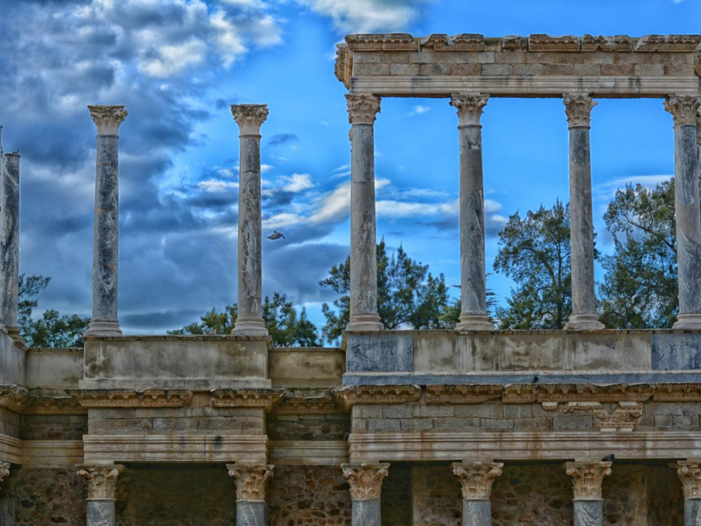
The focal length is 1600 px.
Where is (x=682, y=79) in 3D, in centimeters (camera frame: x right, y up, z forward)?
(699, 386, 3360)

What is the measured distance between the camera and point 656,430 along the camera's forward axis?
105ft

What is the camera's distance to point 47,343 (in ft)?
178

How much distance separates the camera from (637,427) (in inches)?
1264

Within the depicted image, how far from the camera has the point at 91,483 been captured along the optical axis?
32.2 meters

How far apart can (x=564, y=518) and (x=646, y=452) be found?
2398 mm

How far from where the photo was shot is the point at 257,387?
106 ft

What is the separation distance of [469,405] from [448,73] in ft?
22.8

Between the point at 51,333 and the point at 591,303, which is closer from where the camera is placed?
the point at 591,303

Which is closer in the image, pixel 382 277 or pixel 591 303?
pixel 591 303

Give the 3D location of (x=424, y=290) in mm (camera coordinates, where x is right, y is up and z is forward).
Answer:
(2737, -1029, 58855)

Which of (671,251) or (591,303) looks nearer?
(591,303)

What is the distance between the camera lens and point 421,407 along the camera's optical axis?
105 ft

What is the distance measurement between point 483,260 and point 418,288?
26.1 metres

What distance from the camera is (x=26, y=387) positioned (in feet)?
111

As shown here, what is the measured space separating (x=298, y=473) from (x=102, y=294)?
5.57 m

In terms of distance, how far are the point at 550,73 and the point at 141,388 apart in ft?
35.2

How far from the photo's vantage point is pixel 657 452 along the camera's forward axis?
105ft

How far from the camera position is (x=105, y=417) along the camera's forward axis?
107 ft

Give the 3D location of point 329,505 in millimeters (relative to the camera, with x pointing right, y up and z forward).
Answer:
(-443, -5106, 33692)

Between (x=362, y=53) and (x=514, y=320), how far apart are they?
22148 millimetres
